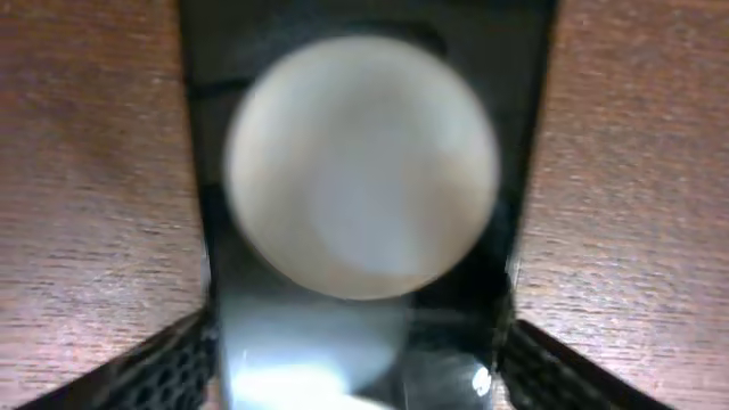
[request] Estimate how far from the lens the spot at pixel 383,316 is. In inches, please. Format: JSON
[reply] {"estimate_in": 3.6}
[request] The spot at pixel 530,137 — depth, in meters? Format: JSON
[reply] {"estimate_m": 0.082}
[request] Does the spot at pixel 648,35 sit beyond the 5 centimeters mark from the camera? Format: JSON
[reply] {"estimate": true}
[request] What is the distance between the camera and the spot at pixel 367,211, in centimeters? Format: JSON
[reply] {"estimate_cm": 8.4}
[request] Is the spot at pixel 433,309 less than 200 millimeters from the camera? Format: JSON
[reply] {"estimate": true}
